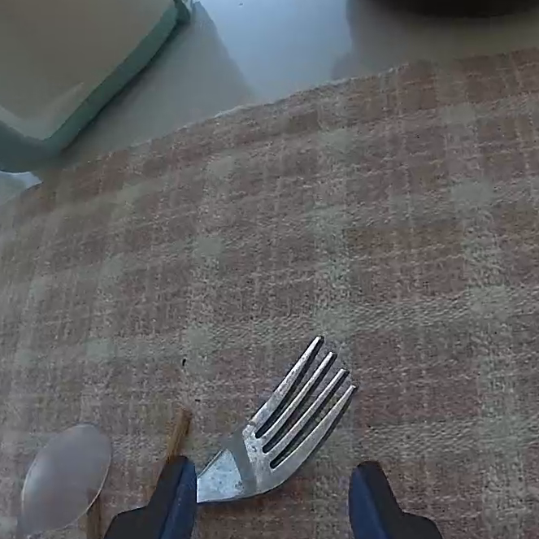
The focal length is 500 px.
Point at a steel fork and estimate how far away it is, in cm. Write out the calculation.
Position in the image: (262, 454)
Endpoints: (254, 414), (307, 459)
Size in pixels = √((307 - 254)² + (459 - 414)²) = 70 px
Physical size ≈ 2.2 cm
Distance from the camera = focal length · physical size / size in pixels = 500 · 2.2 / 70 = 15.7 cm
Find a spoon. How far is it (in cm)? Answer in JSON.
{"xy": [67, 472], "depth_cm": 18.3}
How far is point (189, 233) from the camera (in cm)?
19.5
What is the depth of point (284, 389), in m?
0.152
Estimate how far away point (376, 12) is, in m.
0.202
